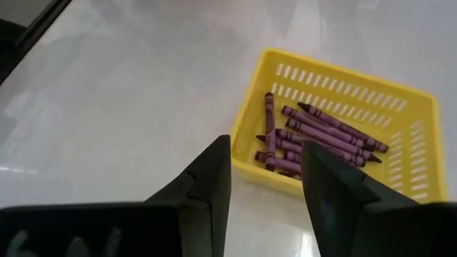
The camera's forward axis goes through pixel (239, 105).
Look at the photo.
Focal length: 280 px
> Assuming camera axes x right, y down, z forward, what's the position vector of the purple crayon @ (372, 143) with respect to the gripper fingertips, in cm?
(10.8, 1.6, 14.2)
